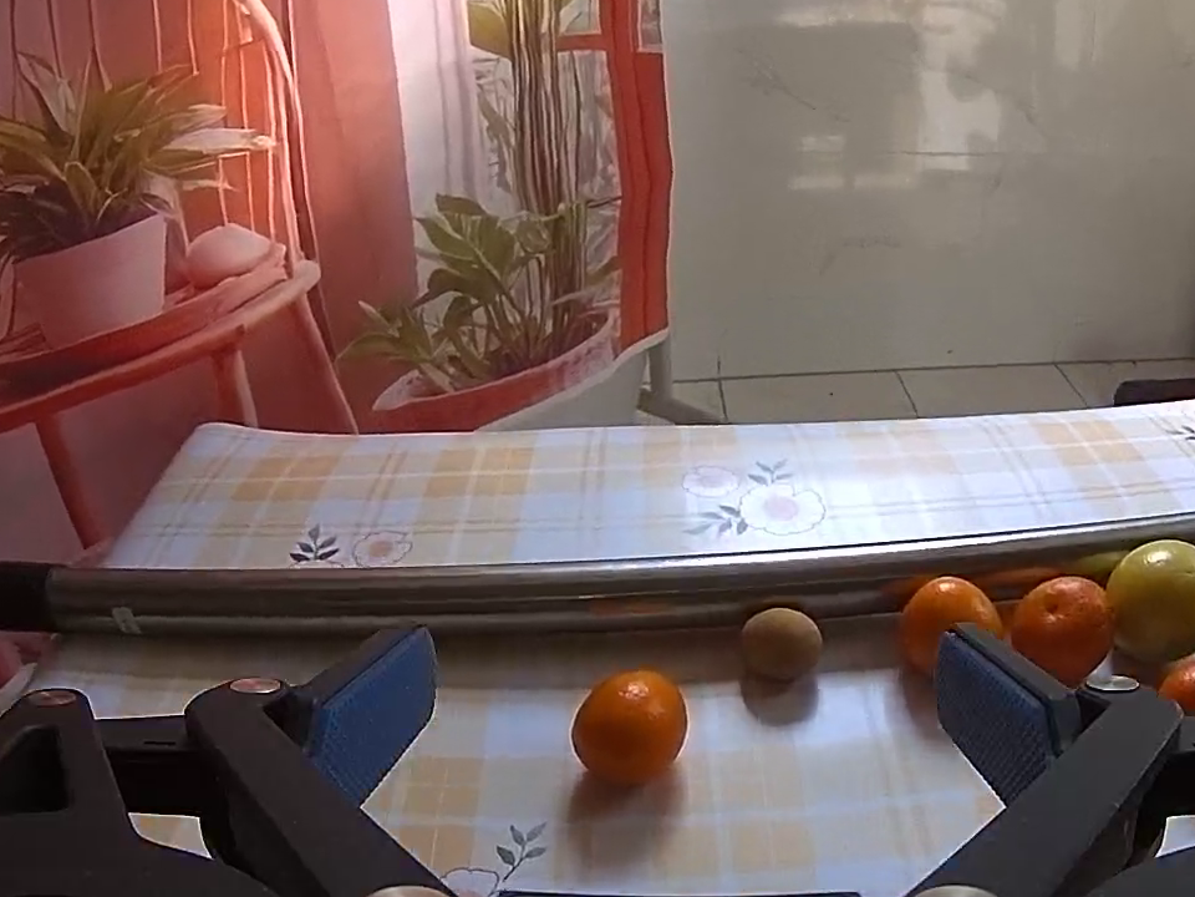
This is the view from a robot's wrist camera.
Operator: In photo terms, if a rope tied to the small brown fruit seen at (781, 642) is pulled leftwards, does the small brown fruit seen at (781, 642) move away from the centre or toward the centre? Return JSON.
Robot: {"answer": "toward the centre"}
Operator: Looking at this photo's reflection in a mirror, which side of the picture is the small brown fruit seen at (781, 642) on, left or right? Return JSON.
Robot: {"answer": "left"}
